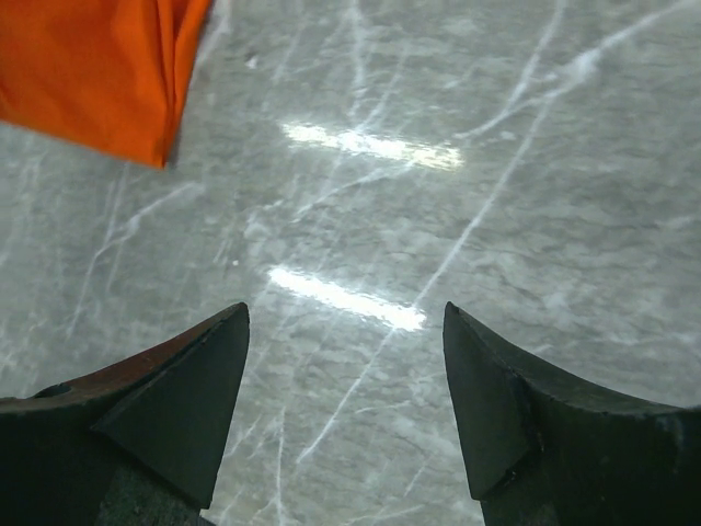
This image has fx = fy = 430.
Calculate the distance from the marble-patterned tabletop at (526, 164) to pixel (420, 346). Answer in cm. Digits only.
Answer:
14.0
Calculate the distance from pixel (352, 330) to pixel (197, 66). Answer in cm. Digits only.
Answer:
25.0
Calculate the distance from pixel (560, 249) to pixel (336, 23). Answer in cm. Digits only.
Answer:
21.5
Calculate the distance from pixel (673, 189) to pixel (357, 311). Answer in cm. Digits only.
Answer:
20.9
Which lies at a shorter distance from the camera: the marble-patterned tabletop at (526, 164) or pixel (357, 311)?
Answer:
marble-patterned tabletop at (526, 164)
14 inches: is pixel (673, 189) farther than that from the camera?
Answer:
Nope
